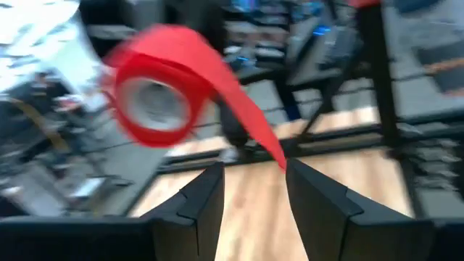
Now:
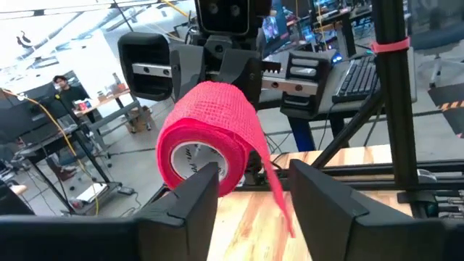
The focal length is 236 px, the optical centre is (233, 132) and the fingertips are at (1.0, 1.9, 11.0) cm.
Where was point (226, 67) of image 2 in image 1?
[185, 14]
